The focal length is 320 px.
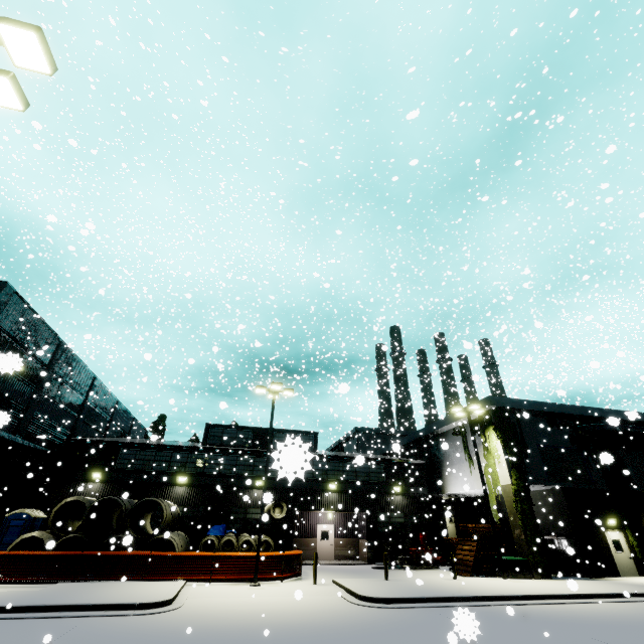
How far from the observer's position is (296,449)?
1.38 metres

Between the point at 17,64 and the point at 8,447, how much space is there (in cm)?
2435

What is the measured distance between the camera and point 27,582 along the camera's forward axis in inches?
561

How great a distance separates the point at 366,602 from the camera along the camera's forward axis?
13062 mm

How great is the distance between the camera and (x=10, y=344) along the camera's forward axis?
21.7 metres

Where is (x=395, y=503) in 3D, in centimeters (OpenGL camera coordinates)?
(640, -1571, -2786)

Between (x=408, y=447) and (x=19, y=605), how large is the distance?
3239 cm

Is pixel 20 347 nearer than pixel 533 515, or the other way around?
pixel 533 515

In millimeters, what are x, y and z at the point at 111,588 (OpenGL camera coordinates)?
(-8864, -11191, -13539)

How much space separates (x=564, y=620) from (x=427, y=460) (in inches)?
782

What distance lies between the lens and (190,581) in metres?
15.5

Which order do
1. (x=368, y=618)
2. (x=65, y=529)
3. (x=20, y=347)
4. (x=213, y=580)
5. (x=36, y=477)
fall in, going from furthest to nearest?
1. (x=36, y=477)
2. (x=20, y=347)
3. (x=65, y=529)
4. (x=213, y=580)
5. (x=368, y=618)

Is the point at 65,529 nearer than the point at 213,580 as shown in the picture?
No

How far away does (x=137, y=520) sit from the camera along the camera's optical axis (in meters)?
19.2

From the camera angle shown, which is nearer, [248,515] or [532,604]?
[532,604]

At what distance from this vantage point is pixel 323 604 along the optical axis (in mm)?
12914

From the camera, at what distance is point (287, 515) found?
25547mm

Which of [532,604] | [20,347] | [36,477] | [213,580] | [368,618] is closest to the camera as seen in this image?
[368,618]

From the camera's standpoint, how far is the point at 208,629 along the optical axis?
959cm

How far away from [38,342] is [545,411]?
38370mm

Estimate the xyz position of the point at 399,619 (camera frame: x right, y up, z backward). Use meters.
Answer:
(2.69, -10.24, -11.09)

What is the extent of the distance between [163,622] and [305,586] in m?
7.90

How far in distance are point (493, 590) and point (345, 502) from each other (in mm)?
13643
